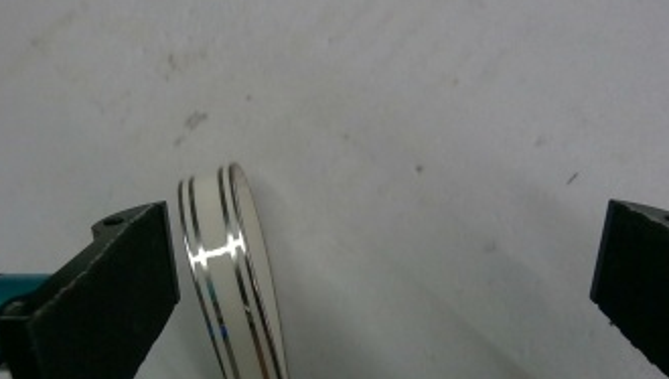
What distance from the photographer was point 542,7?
6.25 inches

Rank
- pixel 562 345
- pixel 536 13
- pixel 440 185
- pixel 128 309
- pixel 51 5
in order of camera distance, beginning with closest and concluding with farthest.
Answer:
1. pixel 128 309
2. pixel 562 345
3. pixel 440 185
4. pixel 536 13
5. pixel 51 5

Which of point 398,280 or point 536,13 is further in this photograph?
point 536,13

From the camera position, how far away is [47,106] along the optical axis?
17.9cm

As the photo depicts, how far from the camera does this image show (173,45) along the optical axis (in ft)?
0.60

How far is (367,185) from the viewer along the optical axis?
5.49 inches

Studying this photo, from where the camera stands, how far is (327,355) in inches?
4.69

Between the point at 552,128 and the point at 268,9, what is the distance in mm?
118

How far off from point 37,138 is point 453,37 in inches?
6.43

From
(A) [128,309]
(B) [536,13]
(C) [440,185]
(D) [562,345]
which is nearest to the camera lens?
(A) [128,309]

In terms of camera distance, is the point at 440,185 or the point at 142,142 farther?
the point at 142,142

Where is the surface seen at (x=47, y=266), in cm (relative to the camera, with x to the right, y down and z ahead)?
(-9.6, 2.6, 14.6)

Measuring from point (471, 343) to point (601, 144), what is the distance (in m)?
0.07

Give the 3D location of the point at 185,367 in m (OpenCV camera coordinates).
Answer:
(-0.042, 0.051, 0.124)

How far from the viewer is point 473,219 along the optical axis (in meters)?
0.13

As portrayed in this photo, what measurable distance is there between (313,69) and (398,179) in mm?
56

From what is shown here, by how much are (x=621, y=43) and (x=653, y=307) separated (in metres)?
0.11

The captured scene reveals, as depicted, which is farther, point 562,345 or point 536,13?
point 536,13

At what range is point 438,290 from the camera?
122mm

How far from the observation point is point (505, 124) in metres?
0.14

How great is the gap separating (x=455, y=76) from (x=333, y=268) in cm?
7.8

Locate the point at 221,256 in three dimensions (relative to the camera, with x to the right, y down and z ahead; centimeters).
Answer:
(-3.0, 1.8, 11.5)

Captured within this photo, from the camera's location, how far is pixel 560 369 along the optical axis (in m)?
0.11
